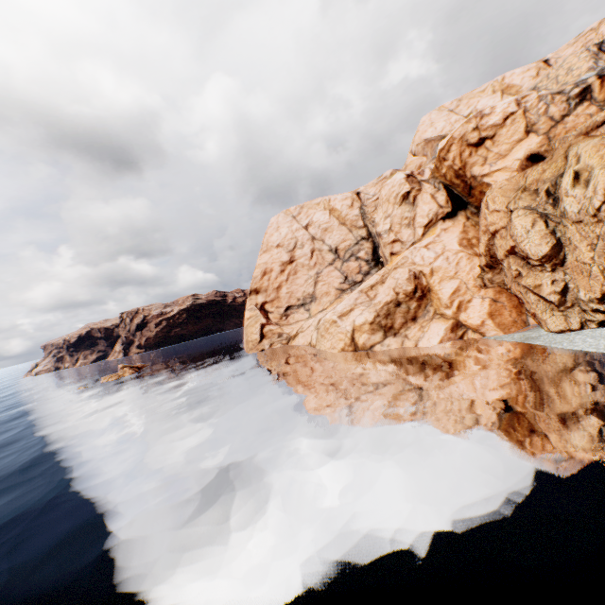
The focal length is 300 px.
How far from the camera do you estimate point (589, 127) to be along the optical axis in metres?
28.6

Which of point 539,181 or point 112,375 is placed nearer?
point 539,181

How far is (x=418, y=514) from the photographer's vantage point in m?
10.9

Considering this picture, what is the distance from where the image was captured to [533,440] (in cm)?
1322

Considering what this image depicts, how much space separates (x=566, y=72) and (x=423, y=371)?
41.5 metres

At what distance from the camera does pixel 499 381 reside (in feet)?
64.2

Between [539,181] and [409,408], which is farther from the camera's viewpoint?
[539,181]

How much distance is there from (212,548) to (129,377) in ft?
178

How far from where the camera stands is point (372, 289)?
134ft

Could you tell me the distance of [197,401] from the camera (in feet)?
103

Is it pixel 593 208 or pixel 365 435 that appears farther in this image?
pixel 593 208

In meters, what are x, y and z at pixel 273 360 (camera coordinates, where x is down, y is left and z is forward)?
(8.02, 3.98, 41.75)

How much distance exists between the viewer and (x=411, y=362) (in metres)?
27.3

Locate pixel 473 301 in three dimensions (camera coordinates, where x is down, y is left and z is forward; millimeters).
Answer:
(-150, -18041, 31984)

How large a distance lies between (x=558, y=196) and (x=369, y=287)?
21780 mm

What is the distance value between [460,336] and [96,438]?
3602 cm

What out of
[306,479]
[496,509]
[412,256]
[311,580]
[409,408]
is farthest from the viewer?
[412,256]

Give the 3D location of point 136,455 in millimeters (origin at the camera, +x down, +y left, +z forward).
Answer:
(10945, 11894, 21688)

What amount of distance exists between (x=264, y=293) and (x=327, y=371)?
34.7 metres

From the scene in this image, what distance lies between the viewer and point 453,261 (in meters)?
35.2

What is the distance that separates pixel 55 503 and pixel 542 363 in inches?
1255

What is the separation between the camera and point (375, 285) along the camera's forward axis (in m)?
41.6

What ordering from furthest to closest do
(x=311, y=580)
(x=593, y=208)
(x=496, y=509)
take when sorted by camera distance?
(x=593, y=208) > (x=496, y=509) > (x=311, y=580)
